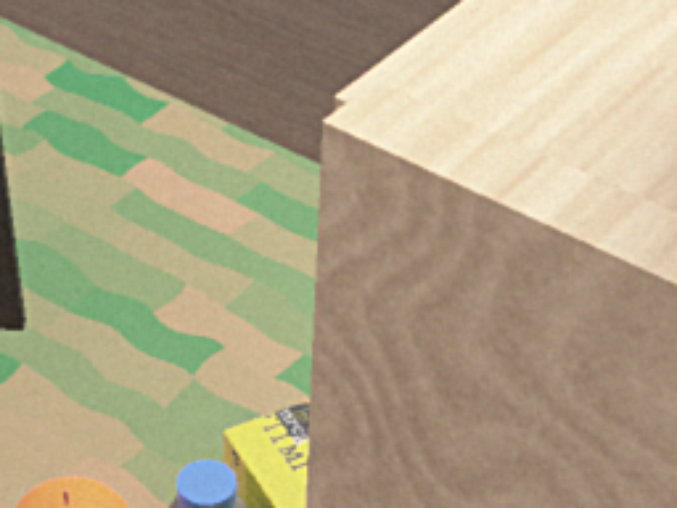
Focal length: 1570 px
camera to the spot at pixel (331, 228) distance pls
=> 31.8 centimetres
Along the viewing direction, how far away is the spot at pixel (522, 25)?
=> 33.2 centimetres
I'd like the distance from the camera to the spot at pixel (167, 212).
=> 109.8 centimetres
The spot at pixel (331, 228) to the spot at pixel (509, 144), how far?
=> 4.0 centimetres
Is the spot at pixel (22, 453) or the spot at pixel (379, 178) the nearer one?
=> The spot at pixel (379, 178)
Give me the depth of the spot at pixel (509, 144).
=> 30.0 centimetres
